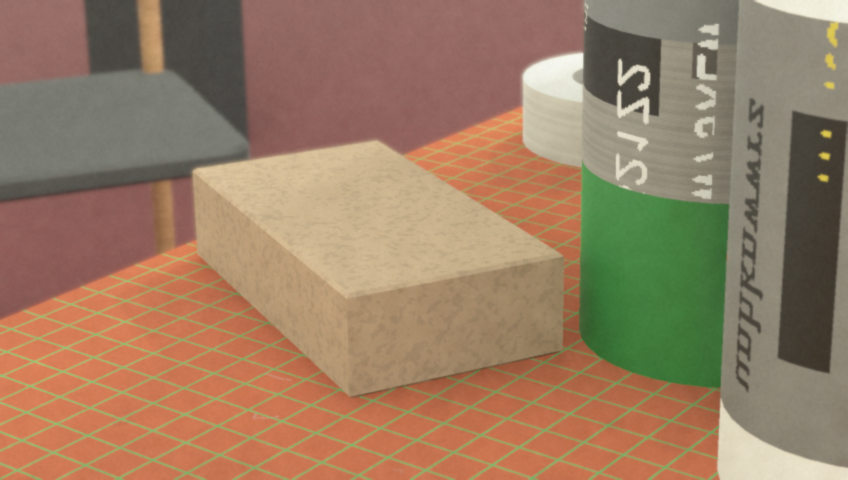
Can you tell how far the spot at (778,114) is from the camera?
Answer:
29.2cm
The box at pixel (378,266) or the spot at (488,50), which one's closer?
Answer:
The box at pixel (378,266)
Of the spot at (715,263) and the spot at (571,267), which is a longer way from the camera?
Answer:
The spot at (571,267)
Tell me the distance between the camera and the spot at (366,353).
Answer:
36.3cm
Work out how far the spot at (659,144) is from the camera's viewpoint.
Answer:
35.4cm
At what distance from the camera does the spot at (385,264) appear?
Answer:
37.2cm
Please estimate how far the spot at (571,267) lies from the box at pixel (378,266).
Answer:
7.6cm
